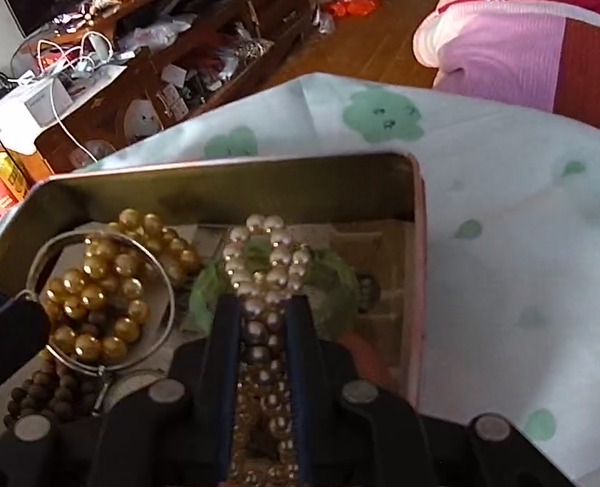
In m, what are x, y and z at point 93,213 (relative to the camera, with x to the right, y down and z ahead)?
(-0.116, -0.016, 0.227)

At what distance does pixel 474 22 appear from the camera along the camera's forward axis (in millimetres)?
408

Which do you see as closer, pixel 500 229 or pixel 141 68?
pixel 500 229

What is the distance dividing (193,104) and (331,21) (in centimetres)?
93.1

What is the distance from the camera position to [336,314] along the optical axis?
148mm

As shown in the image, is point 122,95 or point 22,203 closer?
point 22,203

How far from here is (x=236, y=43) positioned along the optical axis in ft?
4.946

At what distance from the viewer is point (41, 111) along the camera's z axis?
34.34 inches

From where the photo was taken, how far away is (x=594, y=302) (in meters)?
0.138

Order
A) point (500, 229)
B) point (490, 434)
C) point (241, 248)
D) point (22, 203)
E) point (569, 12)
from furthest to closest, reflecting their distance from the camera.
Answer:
1. point (569, 12)
2. point (22, 203)
3. point (500, 229)
4. point (241, 248)
5. point (490, 434)

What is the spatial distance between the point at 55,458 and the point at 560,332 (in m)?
0.158

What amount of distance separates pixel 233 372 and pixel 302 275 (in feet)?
0.171

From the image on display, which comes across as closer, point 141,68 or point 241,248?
point 241,248

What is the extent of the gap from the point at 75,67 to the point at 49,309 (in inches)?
45.91

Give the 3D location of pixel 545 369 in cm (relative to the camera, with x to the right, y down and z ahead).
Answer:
(8.7, 4.6, 13.2)

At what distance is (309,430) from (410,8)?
2262 millimetres

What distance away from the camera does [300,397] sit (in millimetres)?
81

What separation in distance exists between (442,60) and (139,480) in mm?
486

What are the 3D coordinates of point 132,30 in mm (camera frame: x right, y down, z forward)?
(-523, -670, 1185)

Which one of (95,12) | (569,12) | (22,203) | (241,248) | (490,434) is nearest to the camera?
(490,434)

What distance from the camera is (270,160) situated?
0.179 meters

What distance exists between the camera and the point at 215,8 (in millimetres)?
1359

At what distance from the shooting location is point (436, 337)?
0.155 meters
